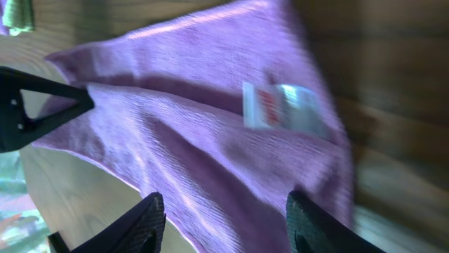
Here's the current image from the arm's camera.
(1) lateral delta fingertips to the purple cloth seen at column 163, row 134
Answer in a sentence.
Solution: To line the gripper up with the purple cloth seen at column 163, row 134, it needs to move 40 mm left.
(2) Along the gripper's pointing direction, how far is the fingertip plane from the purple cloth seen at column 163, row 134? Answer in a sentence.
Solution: To be level with the purple cloth seen at column 163, row 134, the gripper must still advance 63 mm.
